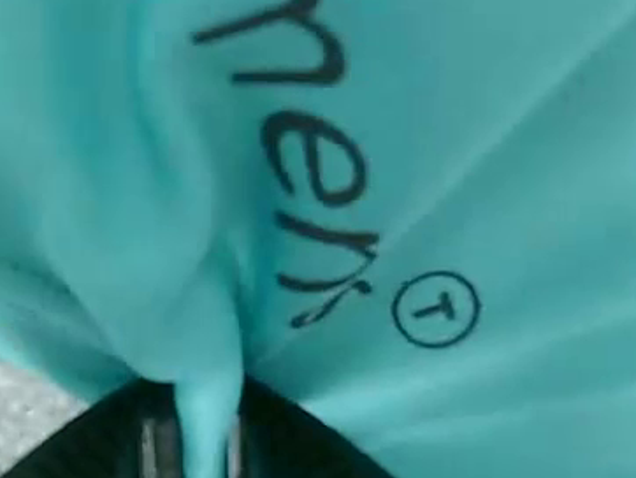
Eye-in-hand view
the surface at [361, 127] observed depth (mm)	89
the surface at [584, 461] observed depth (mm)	128
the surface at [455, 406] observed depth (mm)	119
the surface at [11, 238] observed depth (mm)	88
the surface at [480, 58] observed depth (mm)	87
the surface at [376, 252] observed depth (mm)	99
